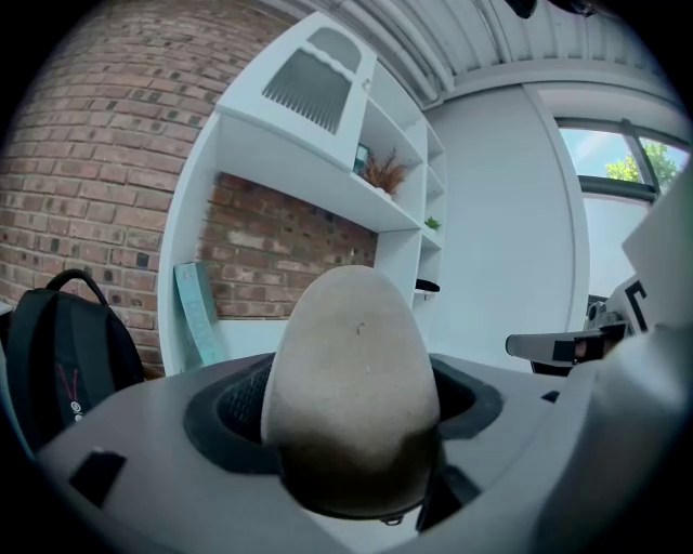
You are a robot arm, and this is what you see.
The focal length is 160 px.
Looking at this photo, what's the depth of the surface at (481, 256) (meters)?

~0.687 m

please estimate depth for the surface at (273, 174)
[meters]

~0.374 m

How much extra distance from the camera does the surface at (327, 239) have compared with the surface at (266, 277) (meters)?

~0.153 m

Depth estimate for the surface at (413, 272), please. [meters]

~0.621 m

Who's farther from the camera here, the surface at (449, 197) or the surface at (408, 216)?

the surface at (449, 197)

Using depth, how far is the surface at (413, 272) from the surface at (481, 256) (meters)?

~0.424 m

